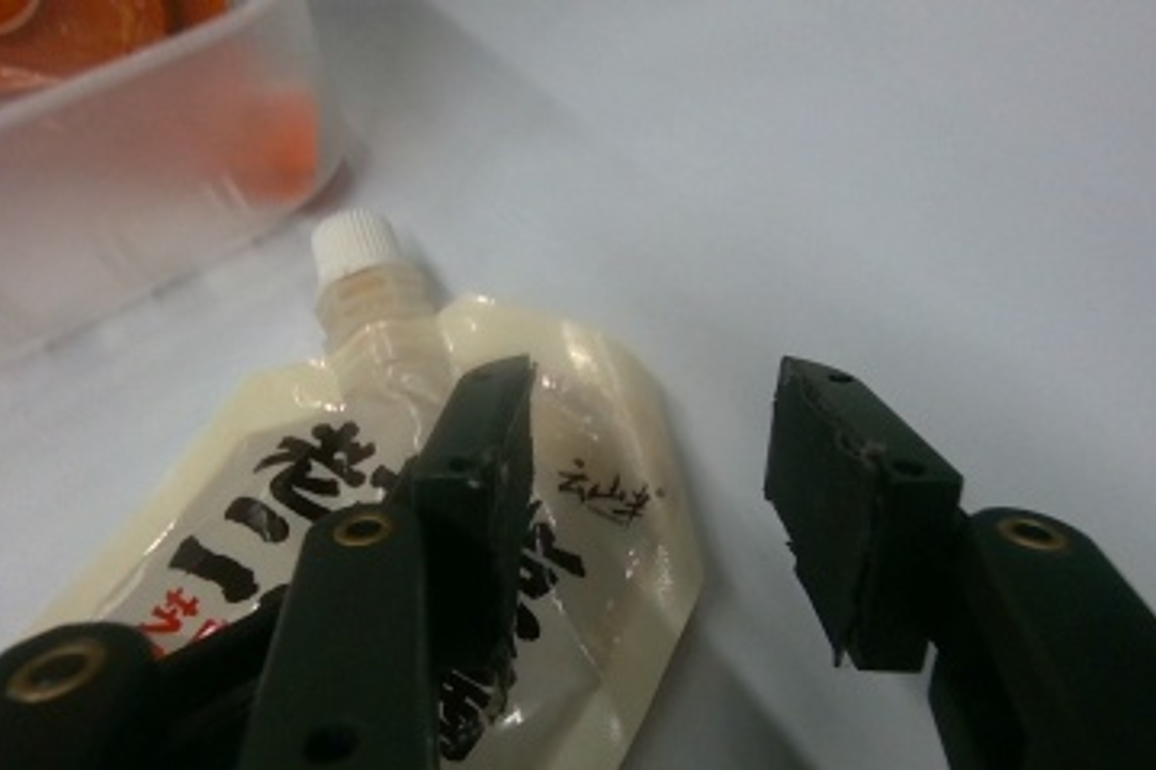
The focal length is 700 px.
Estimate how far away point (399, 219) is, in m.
0.168
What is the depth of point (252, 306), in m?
0.157
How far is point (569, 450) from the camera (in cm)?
11.5
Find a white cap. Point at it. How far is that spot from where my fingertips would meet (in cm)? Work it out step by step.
Where the fingertips would meet: at (638, 424), depth ~ 11.2 cm
White cap: at (354, 245), depth ~ 13.4 cm
Forward = object depth - fingertip depth = 13.4 - 11.2 = 2.2 cm
Right of the fingertips ~ -5.3 cm
Down from the fingertips ~ -3.3 cm
Straight-line distance = sqrt(forward**2 + right**2 + down**2) = sqrt(2.2**2 + (-5.3)**2 + (-3.3)**2) = 6.6 cm
